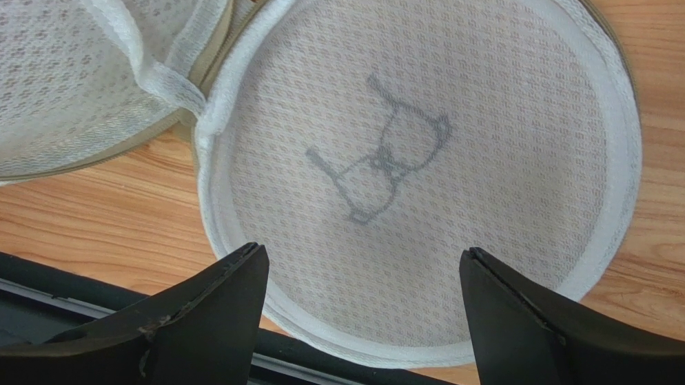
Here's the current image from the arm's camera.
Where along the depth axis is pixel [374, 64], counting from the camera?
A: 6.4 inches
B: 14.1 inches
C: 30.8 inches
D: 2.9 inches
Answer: A
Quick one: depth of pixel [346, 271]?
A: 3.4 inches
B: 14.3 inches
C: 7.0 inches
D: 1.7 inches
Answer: C
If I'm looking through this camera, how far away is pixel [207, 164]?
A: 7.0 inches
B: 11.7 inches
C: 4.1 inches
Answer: A
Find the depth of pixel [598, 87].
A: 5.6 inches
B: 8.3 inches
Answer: A
